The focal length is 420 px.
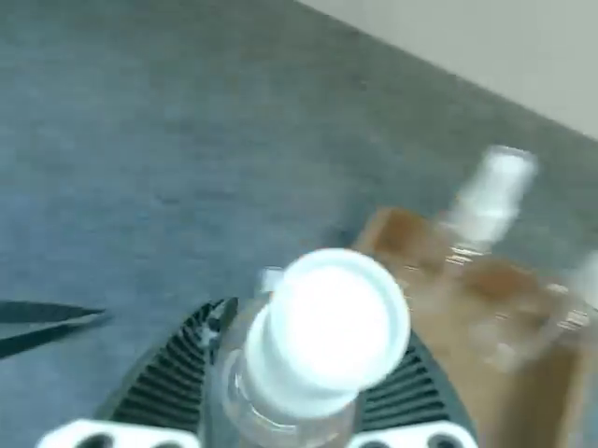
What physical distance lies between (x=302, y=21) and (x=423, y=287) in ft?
0.979

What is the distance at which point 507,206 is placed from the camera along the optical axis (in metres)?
0.185

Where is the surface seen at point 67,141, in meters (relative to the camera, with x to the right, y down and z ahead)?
(-0.197, -0.068, 0.344)

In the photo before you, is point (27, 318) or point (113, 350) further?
point (113, 350)

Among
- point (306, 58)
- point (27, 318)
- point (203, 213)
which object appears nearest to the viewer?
point (27, 318)

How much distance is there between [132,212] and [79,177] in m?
0.054

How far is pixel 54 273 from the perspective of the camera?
0.950 ft

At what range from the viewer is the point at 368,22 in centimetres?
42.3

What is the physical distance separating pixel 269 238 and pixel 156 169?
0.109 metres

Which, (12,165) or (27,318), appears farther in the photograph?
(12,165)

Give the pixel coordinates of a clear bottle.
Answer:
[327,322]

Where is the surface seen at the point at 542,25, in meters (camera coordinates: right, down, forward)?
(0.188, -0.161, 0.341)

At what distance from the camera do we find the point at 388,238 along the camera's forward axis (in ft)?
1.019

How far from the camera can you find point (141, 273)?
0.294 m

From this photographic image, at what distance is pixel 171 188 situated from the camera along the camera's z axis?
1.078ft

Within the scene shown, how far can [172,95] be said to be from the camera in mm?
374

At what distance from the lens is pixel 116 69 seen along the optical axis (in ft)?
1.266

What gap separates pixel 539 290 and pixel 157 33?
400 mm
